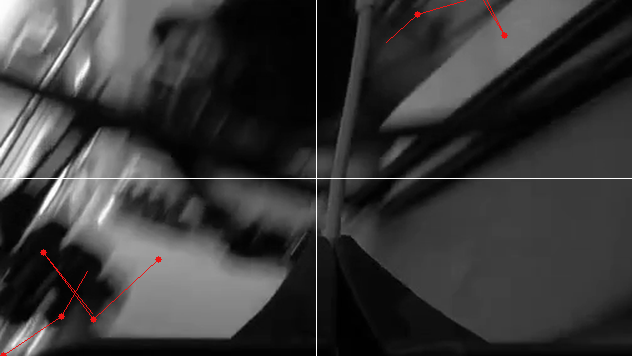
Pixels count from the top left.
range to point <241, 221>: 69.3 cm.
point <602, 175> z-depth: 30.6 cm.
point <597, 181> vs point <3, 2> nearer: Point <597, 181>.
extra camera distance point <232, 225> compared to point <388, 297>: 61.6 cm.
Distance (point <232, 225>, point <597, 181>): 52.4 cm.
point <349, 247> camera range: 9.9 cm.
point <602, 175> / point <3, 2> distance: 456.1 cm.
